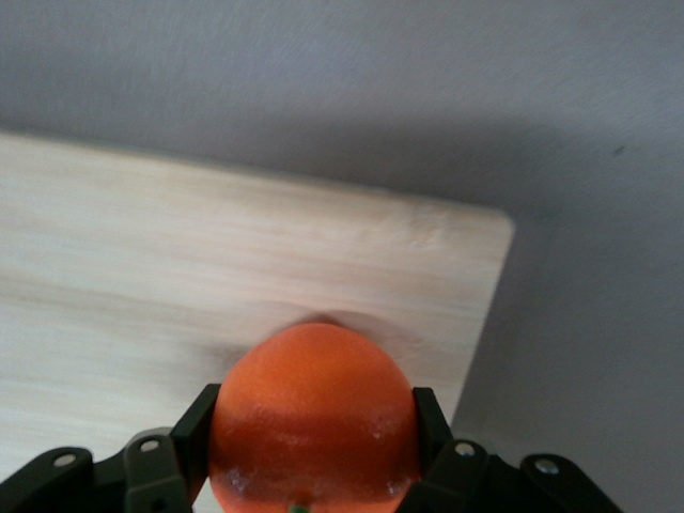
Please tell me the depth of the spot at pixel (258, 333) as seen from the camera. [inches]

The depth of the spot at pixel (258, 333) is 7 inches.

Need to know the nearer one: the spot at pixel (385, 442) or the spot at pixel (282, 267).

The spot at pixel (385, 442) and the spot at pixel (282, 267) differ in depth, and the closer of them is the spot at pixel (385, 442).

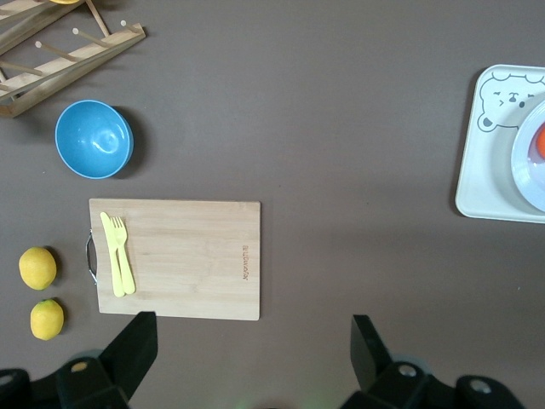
Please tell me the depth of the spot at pixel (285, 172) as seen from the camera. [inches]

The depth of the spot at pixel (285, 172) is 24 inches.

Need to know the nearer one: the spot at pixel (515, 59) or the spot at pixel (307, 372).

The spot at pixel (515, 59) and the spot at pixel (307, 372) differ in depth, and the closer of them is the spot at pixel (515, 59).

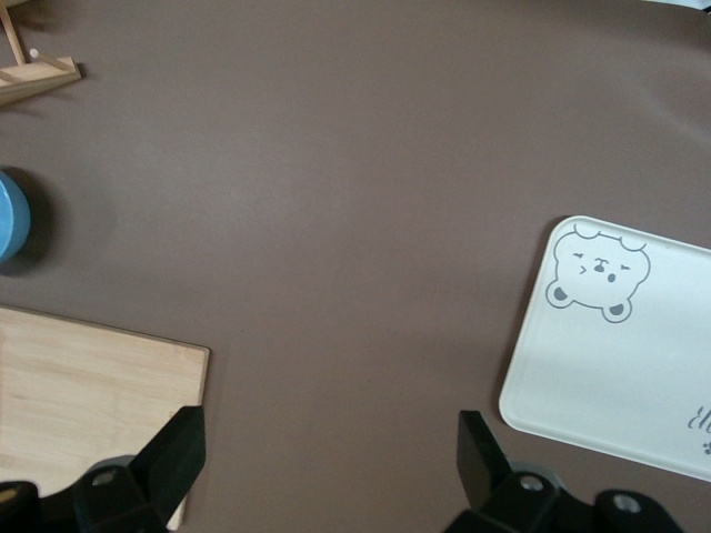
Please tell me the depth of the spot at pixel (188, 223) as seen from the camera. [inches]

The depth of the spot at pixel (188, 223) is 20 inches.

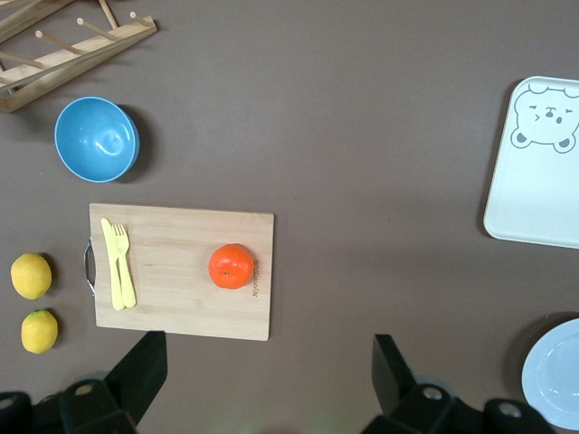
Please tell me the depth of the spot at pixel (286, 74) as seen from the camera. [inches]

The depth of the spot at pixel (286, 74) is 23 inches.

